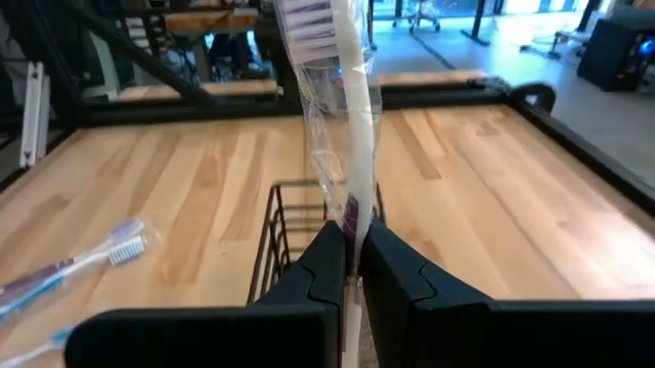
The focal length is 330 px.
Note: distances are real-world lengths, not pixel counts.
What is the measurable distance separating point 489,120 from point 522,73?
115.27 inches

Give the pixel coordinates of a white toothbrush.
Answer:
(352,153)

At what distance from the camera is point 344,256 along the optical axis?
0.08 m

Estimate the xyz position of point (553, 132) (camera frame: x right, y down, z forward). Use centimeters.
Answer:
(32.0, -6.9, 46.3)

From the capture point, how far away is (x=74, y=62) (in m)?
0.51

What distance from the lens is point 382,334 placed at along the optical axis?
0.08m

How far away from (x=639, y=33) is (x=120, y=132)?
10.762 feet

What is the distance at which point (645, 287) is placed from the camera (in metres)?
0.27

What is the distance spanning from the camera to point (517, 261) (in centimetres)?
29.6

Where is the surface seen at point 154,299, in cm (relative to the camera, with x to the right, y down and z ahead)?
(-14.4, 9.9, 27.6)

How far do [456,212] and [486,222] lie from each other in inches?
1.19

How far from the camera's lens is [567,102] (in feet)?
7.92

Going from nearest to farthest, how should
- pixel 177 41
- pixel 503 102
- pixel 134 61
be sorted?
pixel 134 61 < pixel 503 102 < pixel 177 41

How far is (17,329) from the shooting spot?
10.04 inches

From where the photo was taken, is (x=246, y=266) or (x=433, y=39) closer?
(x=246, y=266)

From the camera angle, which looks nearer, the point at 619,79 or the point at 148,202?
the point at 148,202

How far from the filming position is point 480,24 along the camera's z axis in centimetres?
390.2

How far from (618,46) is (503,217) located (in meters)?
3.12
